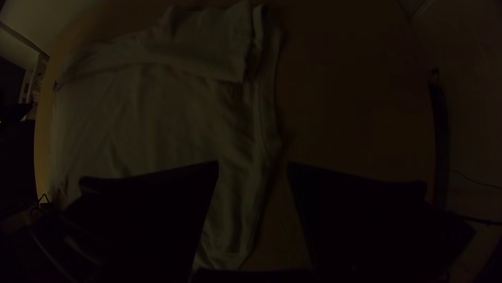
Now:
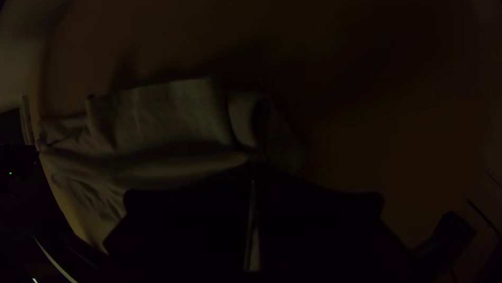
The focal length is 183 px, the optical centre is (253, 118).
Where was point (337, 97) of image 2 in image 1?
[300, 21]
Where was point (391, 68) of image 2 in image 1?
[326, 16]
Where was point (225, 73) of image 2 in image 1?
[254, 10]
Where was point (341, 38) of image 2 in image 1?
[302, 5]
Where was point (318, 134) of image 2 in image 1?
[292, 33]
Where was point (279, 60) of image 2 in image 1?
[276, 9]
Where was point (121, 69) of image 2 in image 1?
[196, 7]
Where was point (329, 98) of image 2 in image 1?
[297, 21]
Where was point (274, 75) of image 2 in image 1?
[274, 13]
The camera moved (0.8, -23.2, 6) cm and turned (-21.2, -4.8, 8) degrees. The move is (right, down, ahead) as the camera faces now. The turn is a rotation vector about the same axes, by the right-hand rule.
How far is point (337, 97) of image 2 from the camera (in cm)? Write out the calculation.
Match in image 1: (300, 21)
Lens distortion: too large to triangulate
Estimated depth ≈ 11.5 cm
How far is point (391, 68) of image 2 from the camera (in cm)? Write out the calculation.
Match in image 1: (326, 16)
Lens distortion: too large to triangulate
Estimated depth ≈ 10.2 cm
